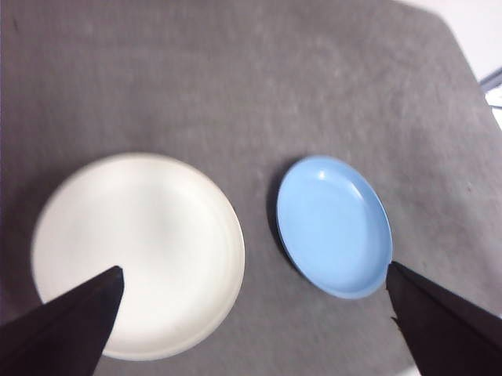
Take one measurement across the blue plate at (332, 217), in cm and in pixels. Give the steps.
Real size: about 19.8 cm
Opposite edges: (301, 161), (368, 295)
Size in the image = sqrt((368 - 301)^2 + (295 - 161)^2) = 150 px
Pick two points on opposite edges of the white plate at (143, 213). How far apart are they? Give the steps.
Real size: about 20.5 cm
Opposite edges: (62, 184), (221, 321)
Size in the image = sqrt((221 - 62)^2 + (321 - 184)^2) = 210 px
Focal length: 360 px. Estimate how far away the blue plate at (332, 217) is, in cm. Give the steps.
Depth = focal length * real size / size in the image = 360 * 19.8 / 150 = 47.5 cm
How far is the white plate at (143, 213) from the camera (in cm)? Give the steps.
Depth = focal length * real size / size in the image = 360 * 20.5 / 210 = 35.1 cm
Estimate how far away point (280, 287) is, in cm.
43.3
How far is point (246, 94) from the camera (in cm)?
53.0
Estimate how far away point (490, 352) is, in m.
0.07
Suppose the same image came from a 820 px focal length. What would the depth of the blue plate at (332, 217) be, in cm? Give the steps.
Depth = focal length * real size / size in the image = 820 * 19.8 / 150 = 108.2 cm
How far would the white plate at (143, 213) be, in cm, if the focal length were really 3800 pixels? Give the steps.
Depth = focal length * real size / size in the image = 3800 * 20.5 / 210 = 371.0 cm
